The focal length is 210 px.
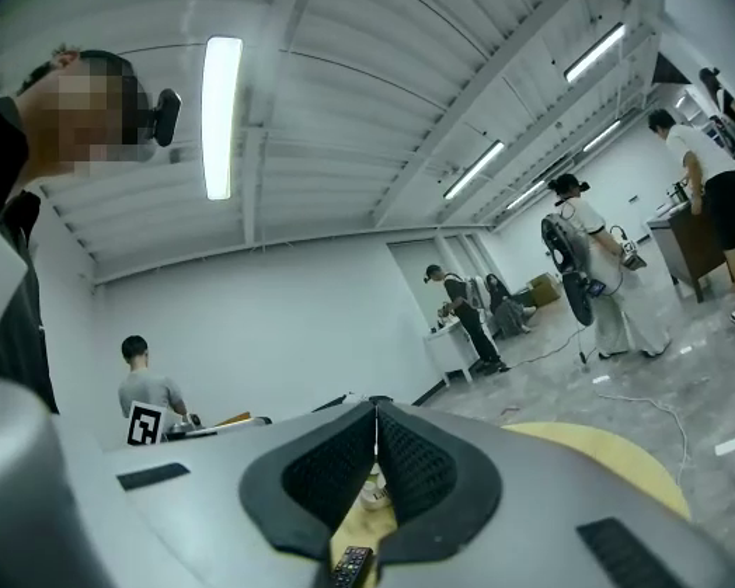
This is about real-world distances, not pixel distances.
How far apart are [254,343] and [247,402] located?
61.4 cm

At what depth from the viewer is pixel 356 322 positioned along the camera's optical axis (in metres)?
2.73

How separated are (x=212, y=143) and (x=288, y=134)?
2.465ft

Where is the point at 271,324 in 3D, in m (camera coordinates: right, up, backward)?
(-1.080, -0.345, -2.260)

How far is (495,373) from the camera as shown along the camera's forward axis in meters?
2.32

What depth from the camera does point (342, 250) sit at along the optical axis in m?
3.12

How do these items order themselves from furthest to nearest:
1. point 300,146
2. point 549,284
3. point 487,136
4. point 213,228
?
point 549,284
point 487,136
point 213,228
point 300,146

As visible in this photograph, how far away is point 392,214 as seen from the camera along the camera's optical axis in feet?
11.64

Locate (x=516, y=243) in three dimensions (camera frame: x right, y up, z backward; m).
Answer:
(3.423, 1.174, -4.190)

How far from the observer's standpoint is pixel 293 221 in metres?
2.67

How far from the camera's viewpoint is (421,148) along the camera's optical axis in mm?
2239

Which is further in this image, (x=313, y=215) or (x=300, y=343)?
(x=313, y=215)

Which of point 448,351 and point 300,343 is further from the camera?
point 448,351

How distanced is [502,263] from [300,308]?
4.40 m

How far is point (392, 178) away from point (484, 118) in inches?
59.55

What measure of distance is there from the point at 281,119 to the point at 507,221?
4.80 meters

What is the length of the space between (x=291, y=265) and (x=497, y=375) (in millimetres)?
2949

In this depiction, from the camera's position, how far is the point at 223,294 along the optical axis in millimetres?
2156

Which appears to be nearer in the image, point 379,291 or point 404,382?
point 404,382

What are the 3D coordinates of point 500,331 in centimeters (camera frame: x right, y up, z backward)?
(259.2, -74.0, -369.9)

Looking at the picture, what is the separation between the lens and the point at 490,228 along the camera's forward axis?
14.885 ft

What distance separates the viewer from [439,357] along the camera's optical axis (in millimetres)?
2899

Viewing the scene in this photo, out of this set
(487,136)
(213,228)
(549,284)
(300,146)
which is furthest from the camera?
(549,284)
